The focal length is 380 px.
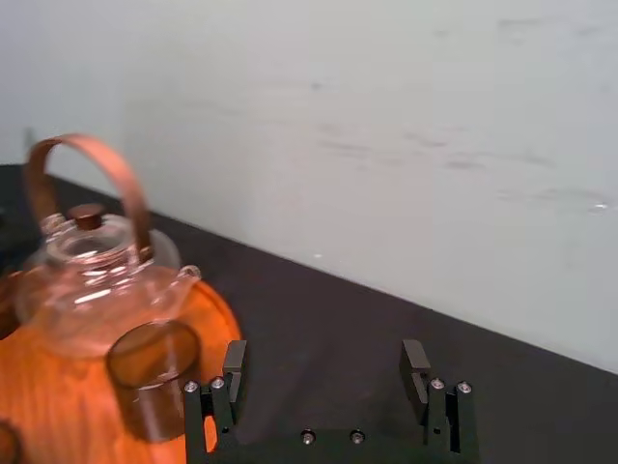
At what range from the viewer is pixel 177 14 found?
0.46m

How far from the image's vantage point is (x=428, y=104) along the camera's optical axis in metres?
0.36

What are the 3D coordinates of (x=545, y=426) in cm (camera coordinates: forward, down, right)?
(30.5, 15.3, 18.9)

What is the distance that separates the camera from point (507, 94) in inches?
12.70

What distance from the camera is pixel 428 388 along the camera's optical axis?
0.15m

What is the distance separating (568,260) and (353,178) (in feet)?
0.73

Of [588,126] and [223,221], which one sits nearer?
[588,126]

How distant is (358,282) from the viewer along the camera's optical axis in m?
0.48

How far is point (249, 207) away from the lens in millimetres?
523

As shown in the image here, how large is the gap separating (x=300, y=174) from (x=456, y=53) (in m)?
0.21

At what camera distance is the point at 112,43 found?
536 mm

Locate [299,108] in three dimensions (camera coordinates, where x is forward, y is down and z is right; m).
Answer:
(0.427, -0.145, -0.013)

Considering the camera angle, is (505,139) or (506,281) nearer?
(505,139)

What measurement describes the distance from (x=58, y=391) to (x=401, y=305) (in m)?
0.34

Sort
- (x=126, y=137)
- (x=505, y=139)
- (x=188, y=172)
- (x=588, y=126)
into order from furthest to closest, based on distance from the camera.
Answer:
(x=126, y=137) → (x=188, y=172) → (x=505, y=139) → (x=588, y=126)

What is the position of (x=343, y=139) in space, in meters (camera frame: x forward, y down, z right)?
(0.414, -0.107, 0.035)

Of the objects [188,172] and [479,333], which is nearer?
[479,333]

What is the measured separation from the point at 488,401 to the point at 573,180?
203mm

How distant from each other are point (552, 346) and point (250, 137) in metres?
0.41

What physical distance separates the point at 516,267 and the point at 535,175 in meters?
0.09

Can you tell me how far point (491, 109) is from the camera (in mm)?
333

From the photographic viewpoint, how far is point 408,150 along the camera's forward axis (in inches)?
15.10

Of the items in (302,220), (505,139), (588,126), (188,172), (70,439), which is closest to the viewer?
(70,439)
